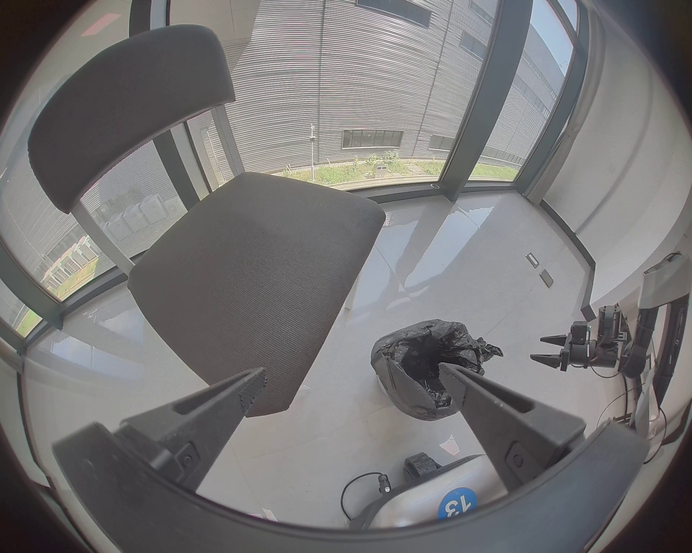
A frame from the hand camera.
how far away is the spot at x=382, y=293 from the camera in this shot
Answer in millimetres. Leave out the unit.
733
Could you estimate how far the spot at x=426, y=169 is from the camera in millimetres? Leave out the unit.
1056
What depth does the camera see the spot at x=375, y=426 at in millimetres? Leave out the unit.
476
Which is farther away in this picture, the spot at x=516, y=242 or the spot at x=425, y=414?
spot at x=516, y=242
Measured from the camera, is the spot at x=341, y=185 farther than the spot at x=257, y=235?
Yes
In the actual world, the spot at x=516, y=242 is how far from the spot at x=341, y=185 in millimetres? Leave out the unit.
1281
